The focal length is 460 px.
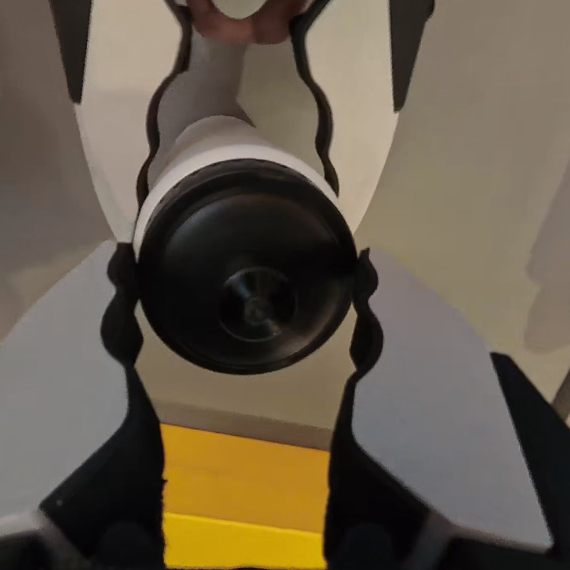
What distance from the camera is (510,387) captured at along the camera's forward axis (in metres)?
0.09

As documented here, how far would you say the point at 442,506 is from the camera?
6.5 cm

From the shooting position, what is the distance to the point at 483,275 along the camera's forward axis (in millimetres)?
381

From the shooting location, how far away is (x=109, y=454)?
0.07m

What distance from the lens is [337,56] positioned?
0.14 meters

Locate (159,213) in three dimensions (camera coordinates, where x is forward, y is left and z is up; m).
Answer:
(0.123, 0.035, 0.019)

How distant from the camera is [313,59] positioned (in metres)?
0.14

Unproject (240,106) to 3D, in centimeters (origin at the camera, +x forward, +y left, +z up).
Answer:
(30.3, 3.1, 11.8)

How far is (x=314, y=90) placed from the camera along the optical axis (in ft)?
0.51

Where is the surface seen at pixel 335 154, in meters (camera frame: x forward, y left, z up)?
(0.162, -0.016, 0.045)

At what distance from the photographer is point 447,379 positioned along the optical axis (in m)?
0.09

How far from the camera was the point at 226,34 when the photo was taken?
18.0 centimetres
